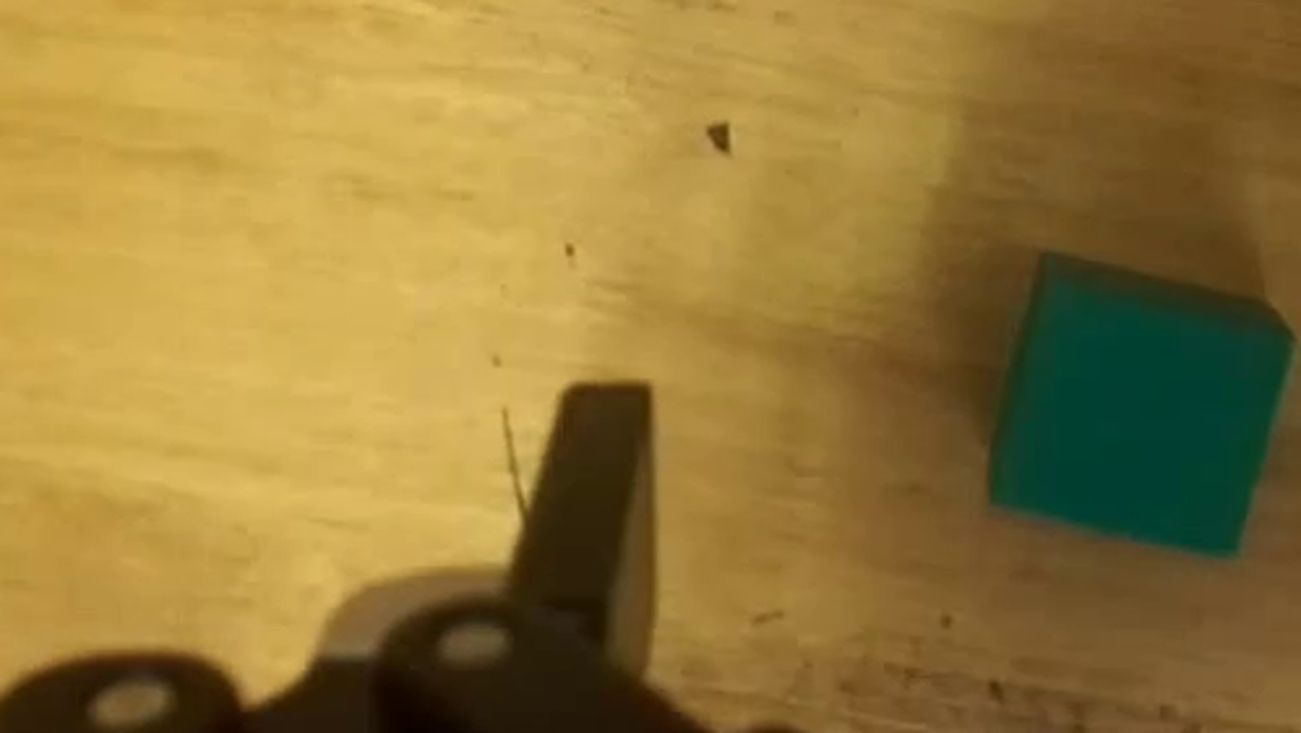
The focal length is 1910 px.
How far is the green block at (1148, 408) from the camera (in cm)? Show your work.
True size ≈ 3.5 cm
Opposite edges: (1010, 376), (1269, 437)
Size in pixels = √((1269 - 1010)² + (437 - 376)²) = 266 px
Depth = focal length · true size / size in pixels = 1910 · 3.5 / 266 = 25.1 cm
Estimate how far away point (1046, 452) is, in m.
0.256
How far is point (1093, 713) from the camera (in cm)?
28.6
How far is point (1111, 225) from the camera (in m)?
0.275
